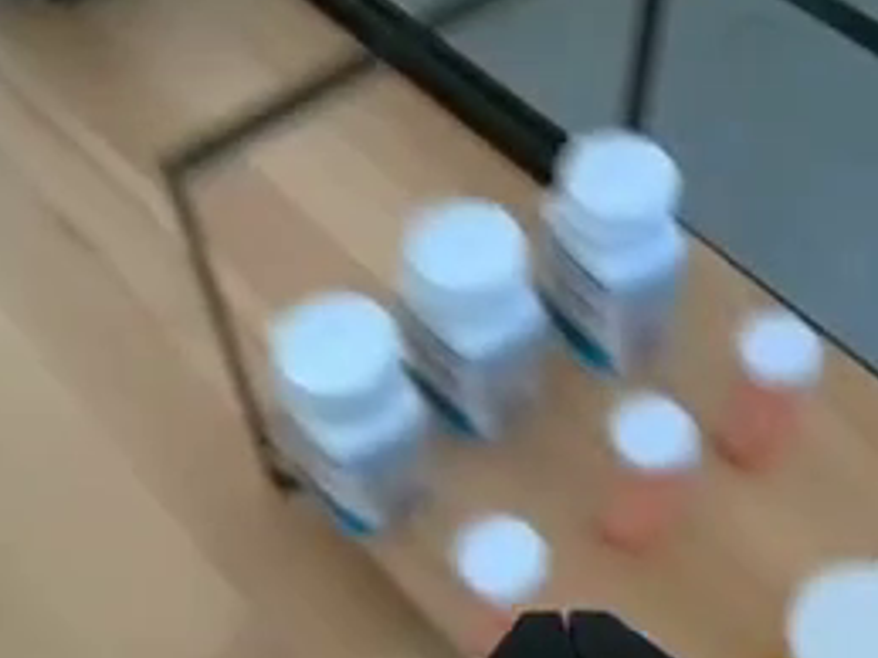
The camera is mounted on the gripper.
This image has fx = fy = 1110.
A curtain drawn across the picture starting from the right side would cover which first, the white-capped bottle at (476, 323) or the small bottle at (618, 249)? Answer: the small bottle
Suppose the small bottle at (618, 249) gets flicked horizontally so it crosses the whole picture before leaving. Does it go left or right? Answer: left
